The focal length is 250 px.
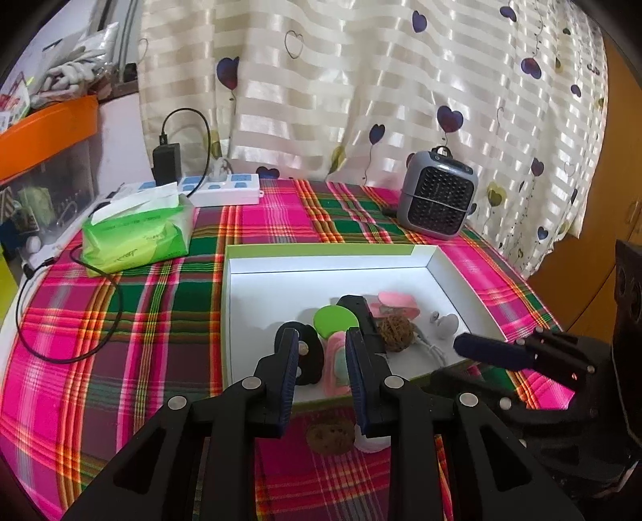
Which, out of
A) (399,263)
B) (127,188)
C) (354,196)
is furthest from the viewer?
(354,196)

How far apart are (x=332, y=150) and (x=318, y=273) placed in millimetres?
300

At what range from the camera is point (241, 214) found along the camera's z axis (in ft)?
1.08

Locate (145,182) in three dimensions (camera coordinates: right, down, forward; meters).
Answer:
(-0.308, -0.158, 0.331)

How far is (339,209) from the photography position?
39.1cm

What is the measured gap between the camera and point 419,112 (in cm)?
40.4

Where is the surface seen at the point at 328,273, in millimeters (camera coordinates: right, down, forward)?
(7, 2, 259)

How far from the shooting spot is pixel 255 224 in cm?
31.8

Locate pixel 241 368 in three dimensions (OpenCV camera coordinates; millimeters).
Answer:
(-58, 70, 164)

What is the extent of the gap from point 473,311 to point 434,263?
0.271 feet

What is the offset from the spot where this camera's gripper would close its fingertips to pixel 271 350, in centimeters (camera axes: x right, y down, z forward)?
(-3.8, 2.5, 5.0)

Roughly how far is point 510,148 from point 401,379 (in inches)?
28.65

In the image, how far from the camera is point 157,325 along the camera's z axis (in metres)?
0.17

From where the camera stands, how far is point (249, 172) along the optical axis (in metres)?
0.43

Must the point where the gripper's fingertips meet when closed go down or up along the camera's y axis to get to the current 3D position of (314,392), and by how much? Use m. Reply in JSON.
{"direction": "down", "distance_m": 0.051}

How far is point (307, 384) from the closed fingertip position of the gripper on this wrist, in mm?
51

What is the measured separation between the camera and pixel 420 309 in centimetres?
24.2

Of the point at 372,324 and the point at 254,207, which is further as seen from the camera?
the point at 254,207

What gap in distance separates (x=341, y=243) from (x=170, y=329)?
17.8 centimetres

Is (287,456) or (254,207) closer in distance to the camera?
(287,456)

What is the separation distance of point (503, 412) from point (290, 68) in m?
0.47

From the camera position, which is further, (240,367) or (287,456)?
(240,367)

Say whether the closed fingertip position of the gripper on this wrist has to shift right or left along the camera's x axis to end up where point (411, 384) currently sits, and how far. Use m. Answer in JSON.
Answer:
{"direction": "right", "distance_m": 0.031}

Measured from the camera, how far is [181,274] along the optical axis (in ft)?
0.73

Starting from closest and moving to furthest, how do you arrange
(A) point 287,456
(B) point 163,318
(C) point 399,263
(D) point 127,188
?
(A) point 287,456, (B) point 163,318, (C) point 399,263, (D) point 127,188

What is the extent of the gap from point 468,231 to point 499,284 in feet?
0.57

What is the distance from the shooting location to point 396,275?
0.28m
